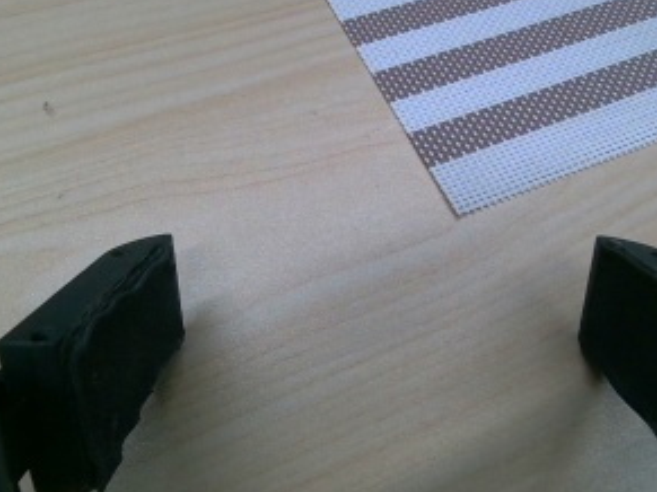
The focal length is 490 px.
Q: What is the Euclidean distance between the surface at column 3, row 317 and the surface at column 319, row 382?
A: 6.9 cm
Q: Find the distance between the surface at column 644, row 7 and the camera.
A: 14.6 cm
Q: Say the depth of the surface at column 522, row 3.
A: 14.7 cm
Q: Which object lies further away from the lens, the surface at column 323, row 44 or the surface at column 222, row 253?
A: the surface at column 323, row 44
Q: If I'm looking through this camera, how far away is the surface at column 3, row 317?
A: 10.6 cm
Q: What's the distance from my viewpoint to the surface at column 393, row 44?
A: 14.0 cm
